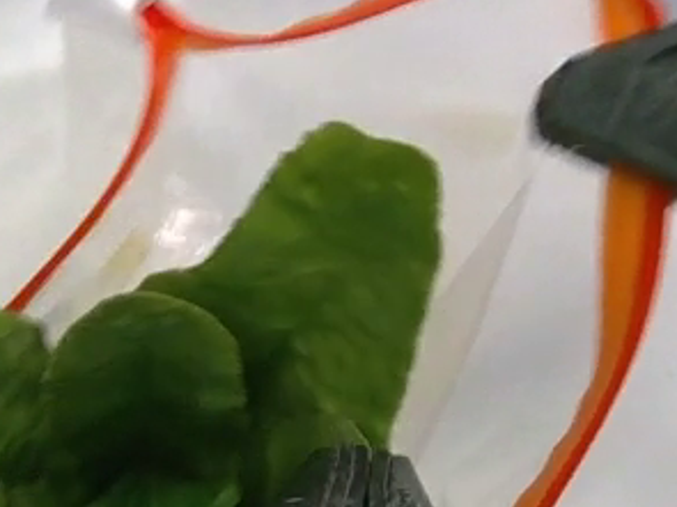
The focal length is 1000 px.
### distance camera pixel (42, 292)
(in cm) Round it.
39 cm

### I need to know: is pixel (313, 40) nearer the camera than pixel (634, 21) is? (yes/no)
no

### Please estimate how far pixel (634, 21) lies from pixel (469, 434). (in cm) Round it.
32 cm

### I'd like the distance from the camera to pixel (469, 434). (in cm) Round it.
47 cm

